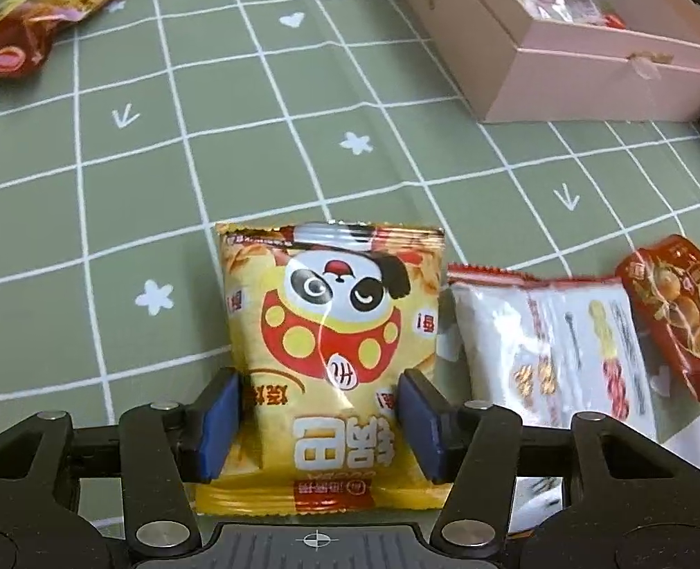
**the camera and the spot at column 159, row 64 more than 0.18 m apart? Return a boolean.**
true

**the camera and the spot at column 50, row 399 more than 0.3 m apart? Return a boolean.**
false

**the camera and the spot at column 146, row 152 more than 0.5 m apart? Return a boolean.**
false

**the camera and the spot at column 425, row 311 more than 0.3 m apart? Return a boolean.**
false

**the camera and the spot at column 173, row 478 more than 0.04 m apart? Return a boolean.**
true

